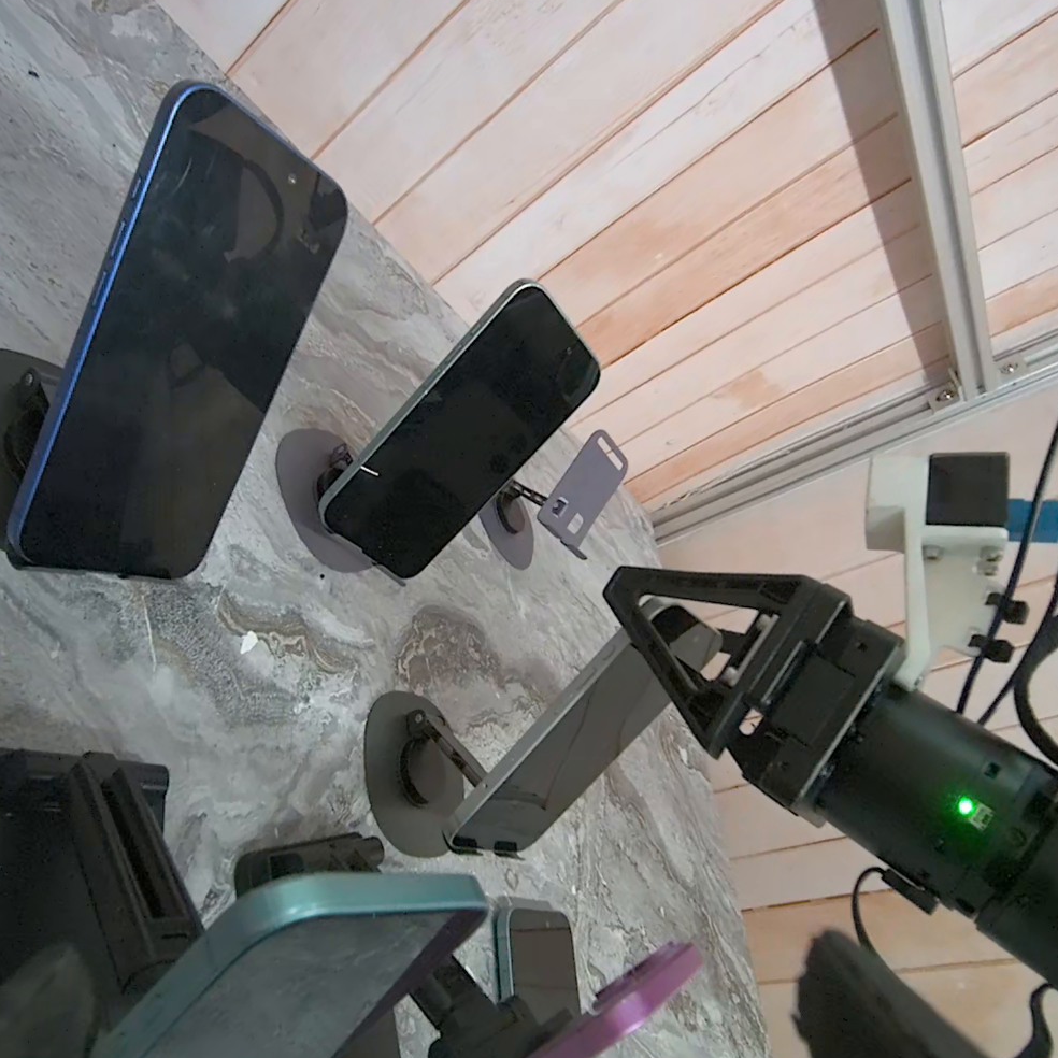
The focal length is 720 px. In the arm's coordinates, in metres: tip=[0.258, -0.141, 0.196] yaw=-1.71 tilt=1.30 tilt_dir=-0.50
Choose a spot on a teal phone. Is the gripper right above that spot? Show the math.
Teal phone: at (279, 972)
Where the gripper would land: (181, 1013)
Error right in the image ≈ 0.013 m
Error up in the image ≈ 0.006 m
Image right, in the arm's axes = (cos(yaw), sin(yaw)) = (cos(-1.71), sin(-1.71)) = (-0.139, -0.990)
Image up, in the arm's axes = (-sin(yaw), cos(yaw)) = (0.990, -0.139)
Move = error right × image right + error up × image up = 0.013 × (-0.139, -0.990) + 0.006 × (0.990, -0.139) = (0.004, -0.014) m
Goal = tip + move = (0.258, -0.141) + (0.004, -0.014) = (0.262, -0.155) m
Length of the move = √(0.004² + (-0.014)²) = 0.015 m
Lined up (within 0.02 m)? 0.015 < 0.02, so yes
